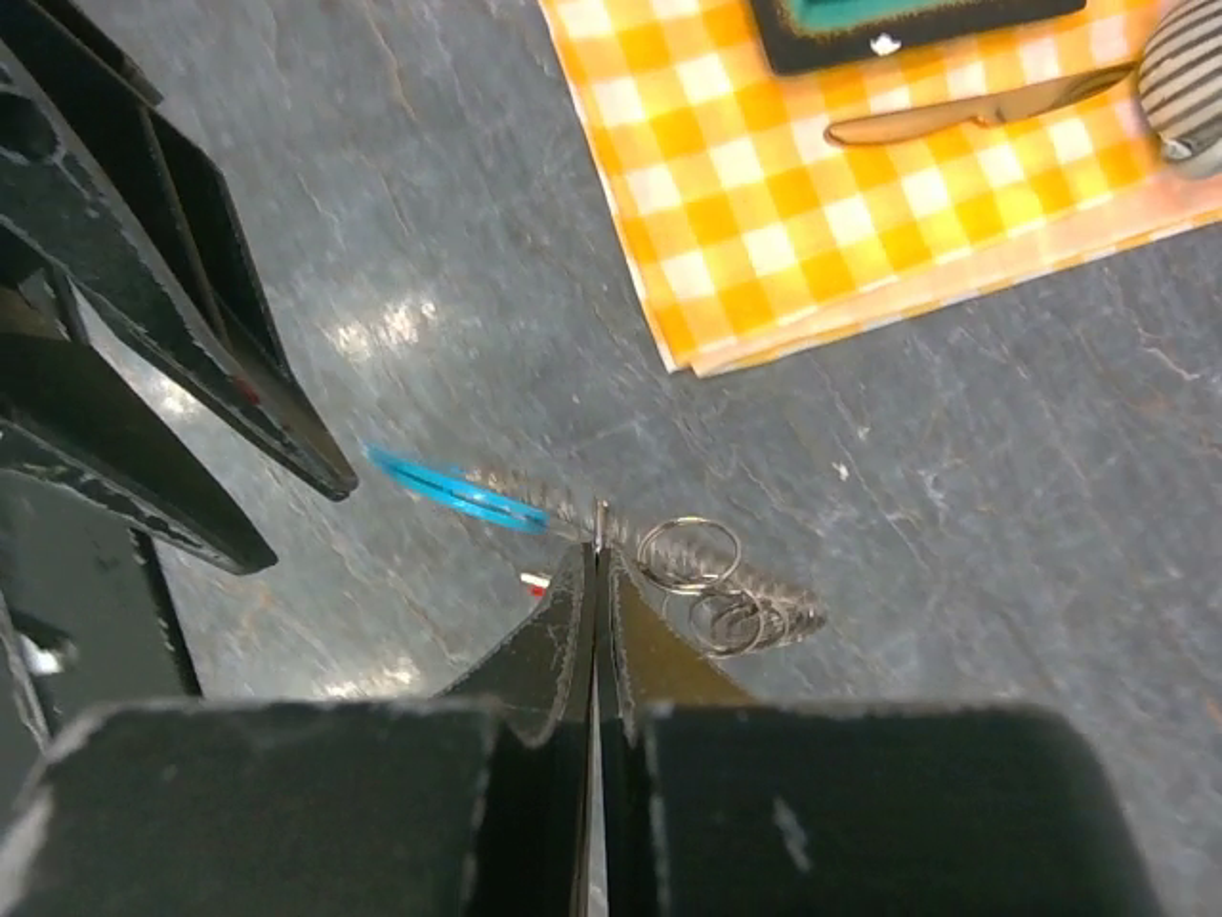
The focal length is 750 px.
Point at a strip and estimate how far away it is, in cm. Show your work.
Position in the image: (453, 488)
Edge pixels: (365, 449), (544, 530)
Span in pixels = sqrt((544 - 365)^2 + (530 - 449)^2) = 196 px
True span ≈ 9.9 cm
Distance from the camera = focal length * true span / span in pixels = 750 * 9.9 / 196 = 37.9 cm
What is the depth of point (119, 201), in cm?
11.2
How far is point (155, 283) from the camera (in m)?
0.12
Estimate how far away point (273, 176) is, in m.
0.38
